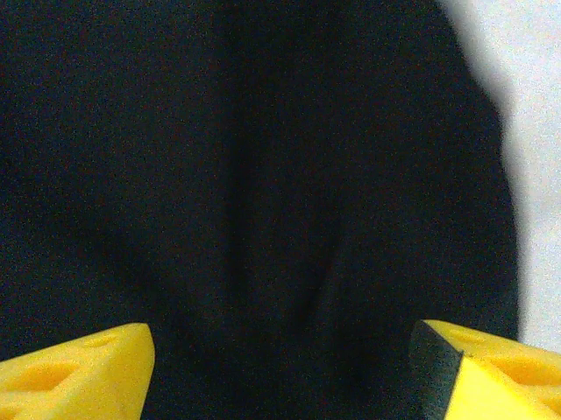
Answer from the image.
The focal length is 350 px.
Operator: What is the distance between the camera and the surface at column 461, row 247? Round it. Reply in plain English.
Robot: About 0.16 metres.
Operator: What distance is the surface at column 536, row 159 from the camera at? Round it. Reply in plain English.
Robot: I'd say 0.16 metres.
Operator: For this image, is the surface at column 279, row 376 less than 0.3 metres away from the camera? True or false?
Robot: True
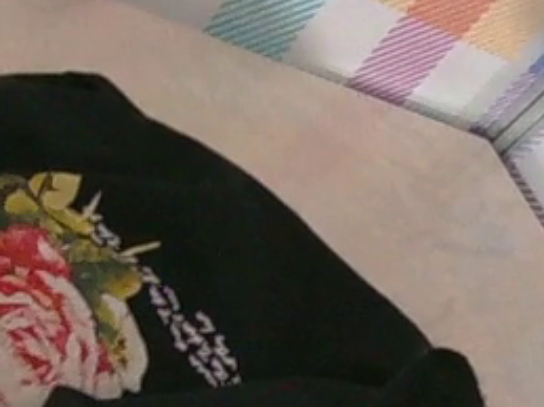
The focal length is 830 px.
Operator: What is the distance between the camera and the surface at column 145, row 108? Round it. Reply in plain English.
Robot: About 0.55 metres.
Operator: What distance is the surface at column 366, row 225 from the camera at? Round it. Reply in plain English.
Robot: I'd say 0.62 metres.
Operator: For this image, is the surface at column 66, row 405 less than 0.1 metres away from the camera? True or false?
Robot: False
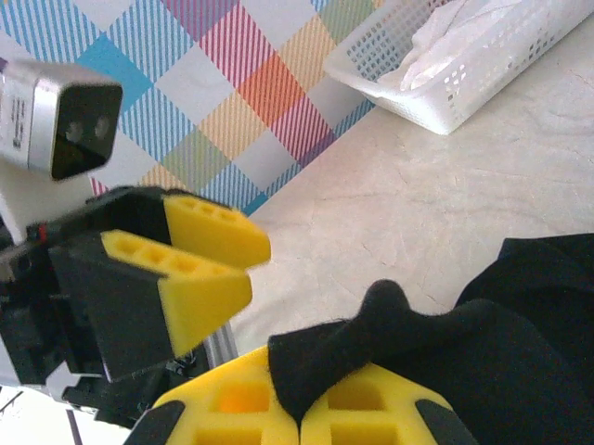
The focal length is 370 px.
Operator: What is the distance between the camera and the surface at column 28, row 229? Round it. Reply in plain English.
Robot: About 0.16 metres.
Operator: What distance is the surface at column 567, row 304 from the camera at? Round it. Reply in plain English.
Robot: I'd say 0.25 metres.
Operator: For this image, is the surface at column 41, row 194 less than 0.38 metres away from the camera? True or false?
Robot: True
